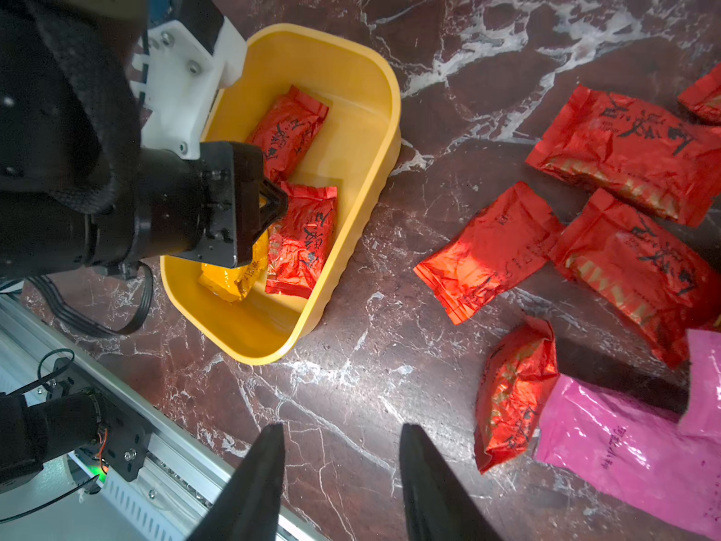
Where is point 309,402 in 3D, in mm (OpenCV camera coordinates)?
(-51, 120, 296)

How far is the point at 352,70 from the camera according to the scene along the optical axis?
24.2 centimetres

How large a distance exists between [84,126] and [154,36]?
0.339 feet

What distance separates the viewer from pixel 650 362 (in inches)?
8.63

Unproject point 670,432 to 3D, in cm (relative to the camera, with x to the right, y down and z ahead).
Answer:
(17.7, 8.7, 18.8)

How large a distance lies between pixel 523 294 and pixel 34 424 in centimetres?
51.1

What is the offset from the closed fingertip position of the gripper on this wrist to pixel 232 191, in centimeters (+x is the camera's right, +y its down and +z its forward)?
(-6.4, -9.0, 6.6)

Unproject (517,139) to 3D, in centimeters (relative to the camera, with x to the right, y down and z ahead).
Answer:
(12.2, -9.5, 24.6)

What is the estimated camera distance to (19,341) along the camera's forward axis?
0.45m

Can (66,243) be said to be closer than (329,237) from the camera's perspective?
Yes

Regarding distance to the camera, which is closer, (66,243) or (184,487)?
(66,243)

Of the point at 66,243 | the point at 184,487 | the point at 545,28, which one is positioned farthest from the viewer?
the point at 184,487

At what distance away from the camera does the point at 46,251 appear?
0.11 meters

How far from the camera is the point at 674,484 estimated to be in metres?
0.19

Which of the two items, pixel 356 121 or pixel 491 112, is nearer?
pixel 491 112

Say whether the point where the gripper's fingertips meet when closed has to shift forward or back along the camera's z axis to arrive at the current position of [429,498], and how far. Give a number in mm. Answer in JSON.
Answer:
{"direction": "back", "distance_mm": 25}

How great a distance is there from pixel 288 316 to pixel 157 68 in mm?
208

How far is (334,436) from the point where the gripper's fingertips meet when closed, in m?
0.21

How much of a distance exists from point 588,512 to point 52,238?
13.69 inches

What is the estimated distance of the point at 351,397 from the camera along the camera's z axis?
283 mm

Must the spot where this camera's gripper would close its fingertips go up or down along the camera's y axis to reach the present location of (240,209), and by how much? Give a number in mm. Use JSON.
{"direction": "up", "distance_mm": 81}

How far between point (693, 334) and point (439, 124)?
20.7 cm

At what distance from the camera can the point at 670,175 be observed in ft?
0.64

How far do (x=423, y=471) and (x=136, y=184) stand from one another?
15.7cm

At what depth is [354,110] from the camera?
28.4 cm

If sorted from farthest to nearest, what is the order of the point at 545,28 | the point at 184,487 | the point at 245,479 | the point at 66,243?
the point at 184,487, the point at 545,28, the point at 66,243, the point at 245,479

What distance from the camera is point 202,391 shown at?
33.8cm
